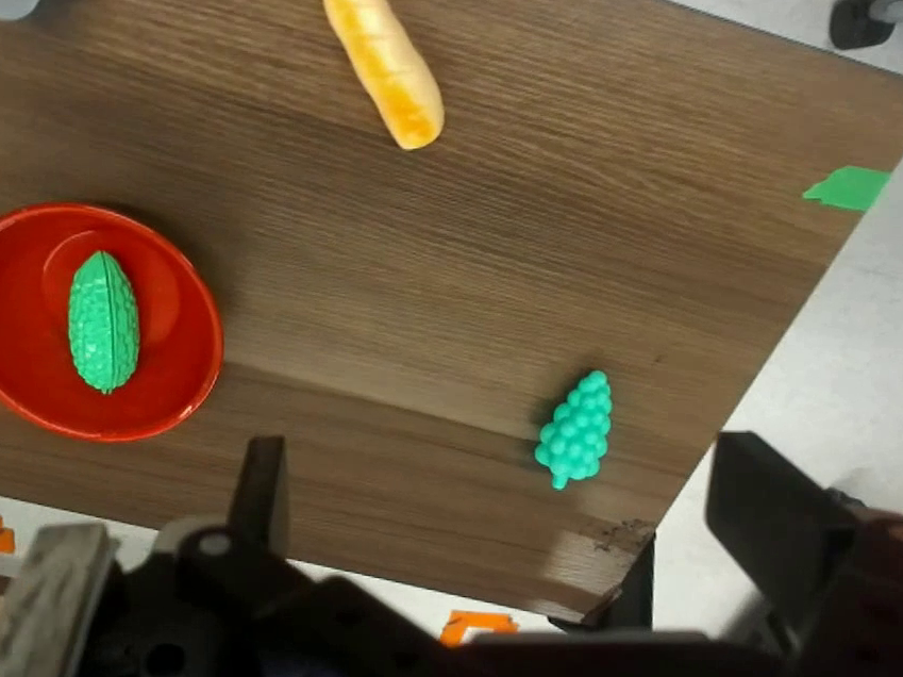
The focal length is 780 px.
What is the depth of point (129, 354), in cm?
49.2
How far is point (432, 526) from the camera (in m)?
0.60
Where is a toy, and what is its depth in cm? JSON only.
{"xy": [571, 449], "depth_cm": 51.5}
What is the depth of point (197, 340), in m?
0.49
